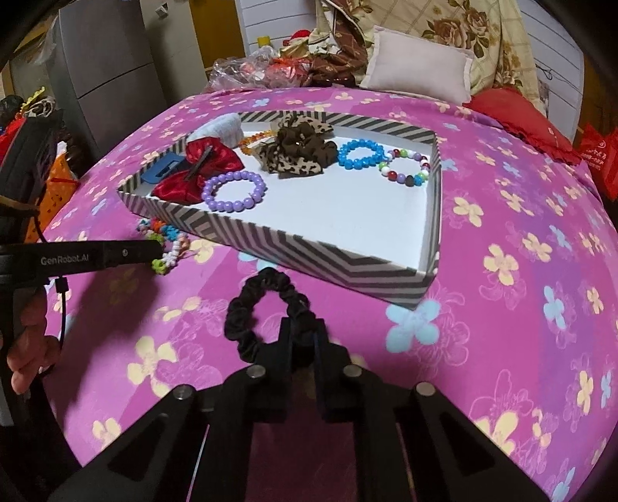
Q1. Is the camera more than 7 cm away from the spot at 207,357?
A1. Yes

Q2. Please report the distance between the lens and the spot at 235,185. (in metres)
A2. 0.234 m

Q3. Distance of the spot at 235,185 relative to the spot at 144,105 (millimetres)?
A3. 1389 mm

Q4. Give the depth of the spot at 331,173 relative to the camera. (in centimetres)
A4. 22.7 cm

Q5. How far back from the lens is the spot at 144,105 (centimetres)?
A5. 93.5 cm

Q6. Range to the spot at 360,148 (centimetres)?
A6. 25.9 cm

